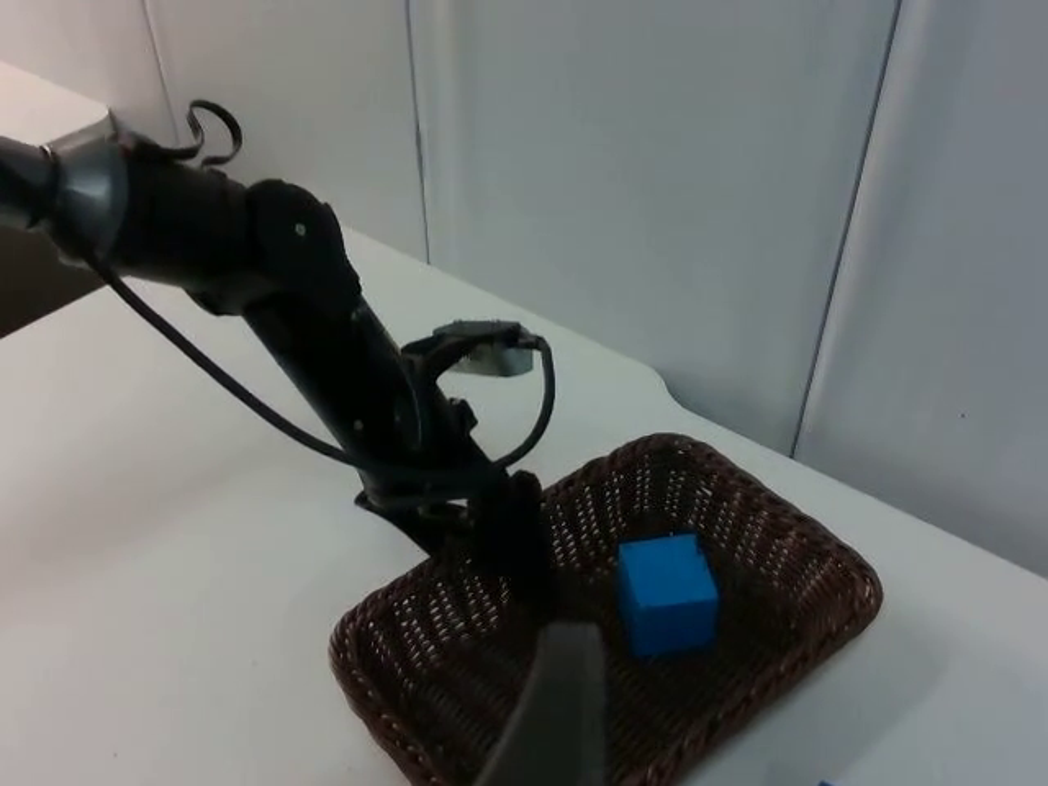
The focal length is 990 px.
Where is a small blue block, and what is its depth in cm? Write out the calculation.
Position in the image: (667, 590)
Opposite edges: (659, 539), (676, 651)
Apparent span = √((676 − 659)² + (651 − 539)²) = 113 px
True span ≈ 6.8 cm
Depth = focal length × true span ÷ apparent span = 990 × 6.8 ÷ 113 = 59.6 cm
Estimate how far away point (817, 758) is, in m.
0.589
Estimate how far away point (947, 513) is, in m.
0.752
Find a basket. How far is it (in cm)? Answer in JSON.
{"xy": [431, 655], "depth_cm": 60.8}
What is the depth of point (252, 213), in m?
0.464
